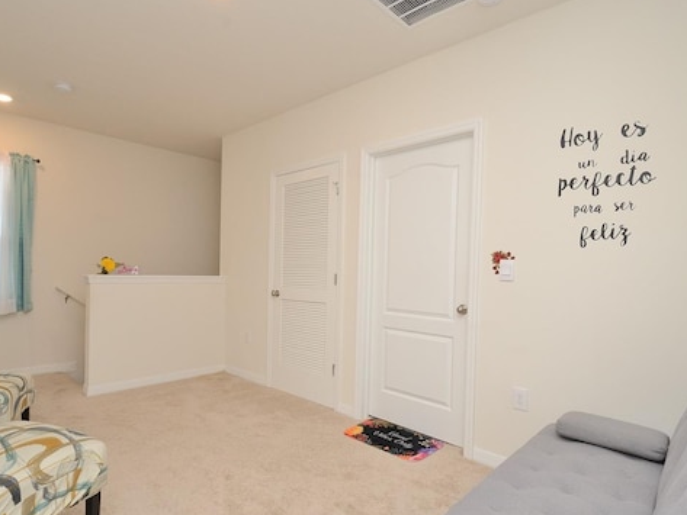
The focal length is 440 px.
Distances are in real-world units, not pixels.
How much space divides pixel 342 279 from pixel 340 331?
0.41 meters

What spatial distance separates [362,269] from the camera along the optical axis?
324cm

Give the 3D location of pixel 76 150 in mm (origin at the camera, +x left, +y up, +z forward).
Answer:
(2824, 1136, 4402)

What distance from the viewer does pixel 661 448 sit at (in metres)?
1.78

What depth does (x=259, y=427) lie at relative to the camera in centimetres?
299

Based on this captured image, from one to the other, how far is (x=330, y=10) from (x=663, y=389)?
8.08 ft

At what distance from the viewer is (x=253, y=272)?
4.22 m

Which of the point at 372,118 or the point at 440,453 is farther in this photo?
the point at 372,118

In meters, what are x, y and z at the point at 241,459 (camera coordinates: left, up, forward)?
(0.60, -1.17, 2.50)

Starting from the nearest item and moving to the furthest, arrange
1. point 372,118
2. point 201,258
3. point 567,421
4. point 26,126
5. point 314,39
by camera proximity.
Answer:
point 567,421, point 314,39, point 372,118, point 26,126, point 201,258

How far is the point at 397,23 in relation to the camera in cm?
251

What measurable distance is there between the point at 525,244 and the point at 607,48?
3.35 ft

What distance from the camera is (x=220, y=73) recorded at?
121 inches

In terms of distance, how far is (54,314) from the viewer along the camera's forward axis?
14.1 ft

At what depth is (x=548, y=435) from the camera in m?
2.01

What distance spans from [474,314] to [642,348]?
2.61 feet

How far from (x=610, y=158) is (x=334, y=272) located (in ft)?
6.33

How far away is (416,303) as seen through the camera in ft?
9.89

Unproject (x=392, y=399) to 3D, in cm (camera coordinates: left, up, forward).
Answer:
(-34, -101, 315)

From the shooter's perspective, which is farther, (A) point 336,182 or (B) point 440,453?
(A) point 336,182

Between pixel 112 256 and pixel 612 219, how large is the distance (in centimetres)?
461

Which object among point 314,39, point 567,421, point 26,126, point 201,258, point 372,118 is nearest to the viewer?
point 567,421

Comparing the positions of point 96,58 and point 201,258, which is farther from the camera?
point 201,258
